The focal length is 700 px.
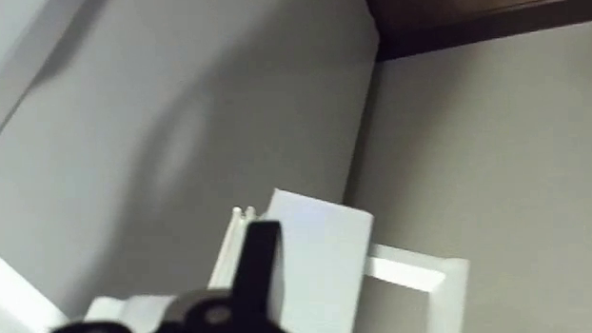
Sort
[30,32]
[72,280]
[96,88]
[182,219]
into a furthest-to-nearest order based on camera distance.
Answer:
1. [182,219]
2. [96,88]
3. [72,280]
4. [30,32]

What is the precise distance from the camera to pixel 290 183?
3.892 feet

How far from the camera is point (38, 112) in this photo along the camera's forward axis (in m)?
0.696

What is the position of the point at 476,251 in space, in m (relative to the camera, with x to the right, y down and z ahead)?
(0.327, 0.154, 1.242)

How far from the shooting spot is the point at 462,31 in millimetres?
1710

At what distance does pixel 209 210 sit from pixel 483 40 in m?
0.979

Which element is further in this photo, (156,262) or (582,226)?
(582,226)

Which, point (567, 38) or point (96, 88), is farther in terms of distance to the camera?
point (567, 38)

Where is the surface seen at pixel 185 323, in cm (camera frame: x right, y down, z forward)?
(-1.8, 2.6, 11.4)

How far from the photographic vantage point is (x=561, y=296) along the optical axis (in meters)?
1.117

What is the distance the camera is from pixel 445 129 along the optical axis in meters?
1.491

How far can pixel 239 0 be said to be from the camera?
43.17 inches

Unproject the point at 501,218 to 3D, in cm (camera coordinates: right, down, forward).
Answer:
(38.2, 9.7, 127.5)

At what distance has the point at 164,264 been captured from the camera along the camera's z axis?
0.845 m

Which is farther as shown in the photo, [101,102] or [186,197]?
[186,197]

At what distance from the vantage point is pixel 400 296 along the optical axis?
4.064 ft

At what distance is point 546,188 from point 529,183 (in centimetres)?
3.7

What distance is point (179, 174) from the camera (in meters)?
0.895

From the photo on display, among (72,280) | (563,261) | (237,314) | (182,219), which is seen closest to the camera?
(237,314)

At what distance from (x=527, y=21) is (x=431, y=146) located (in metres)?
0.438

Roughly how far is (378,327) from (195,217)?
45.8 centimetres

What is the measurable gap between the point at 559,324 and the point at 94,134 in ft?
2.514

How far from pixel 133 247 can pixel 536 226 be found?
2.470 ft
